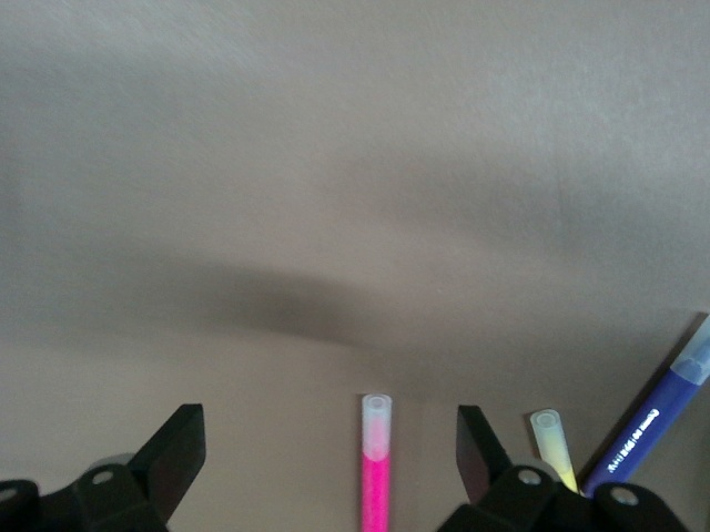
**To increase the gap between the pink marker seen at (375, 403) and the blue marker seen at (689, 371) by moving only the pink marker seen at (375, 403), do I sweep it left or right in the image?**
Left

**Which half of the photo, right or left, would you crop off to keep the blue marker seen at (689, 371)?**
Left

